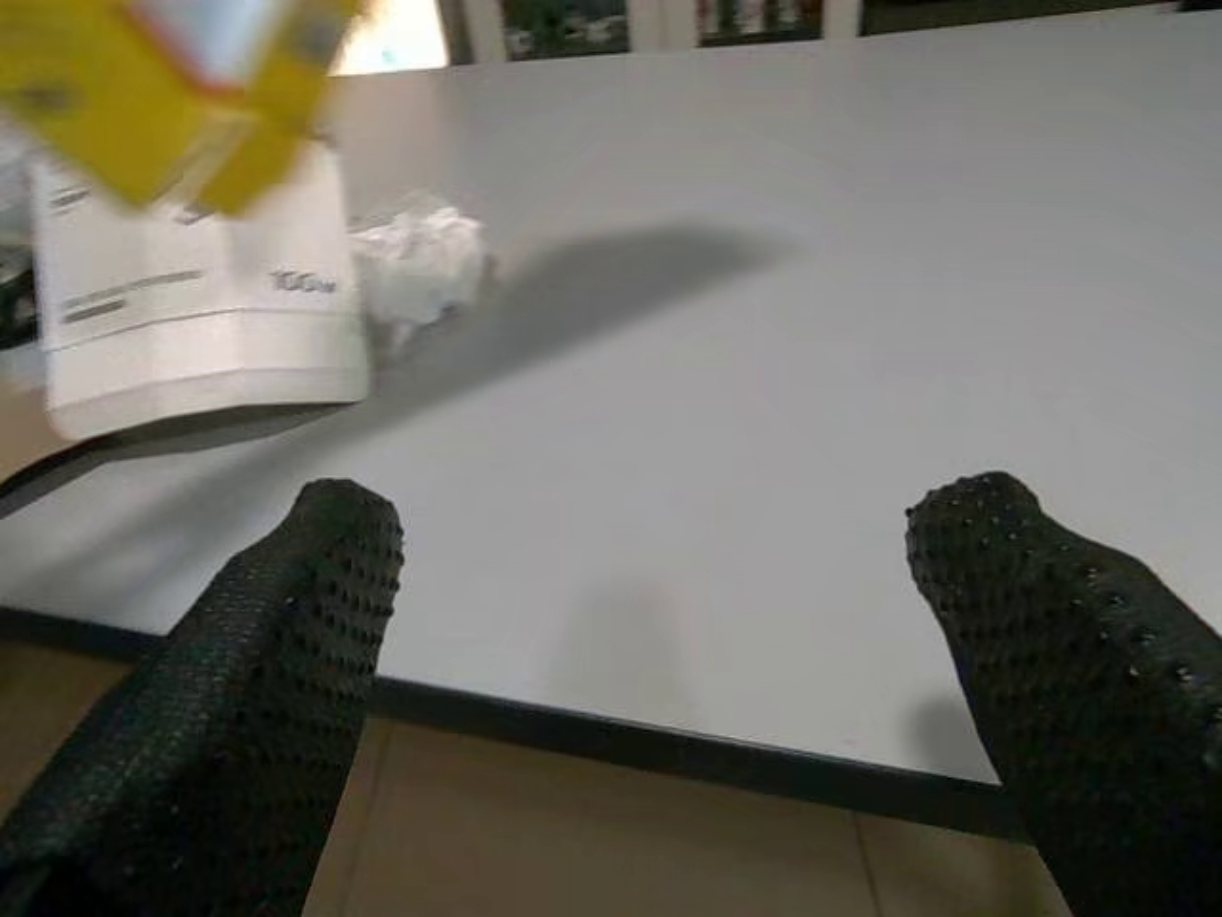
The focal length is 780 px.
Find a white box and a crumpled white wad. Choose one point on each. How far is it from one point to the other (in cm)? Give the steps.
White box: at (201, 285), depth ≈ 24.3 cm
Crumpled white wad: at (424, 258), depth ≈ 26.5 cm
Gap in the image plane ≈ 6.6 cm
Depth gap = 26.5 − 24.3 = 2.2 cm
Distance = √(gap in the image plane² + depth gap²) = √(6.6² + 2.2²) = 7.0 cm
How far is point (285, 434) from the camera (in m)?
0.248
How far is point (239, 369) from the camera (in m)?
0.241
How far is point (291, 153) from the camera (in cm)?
19.1
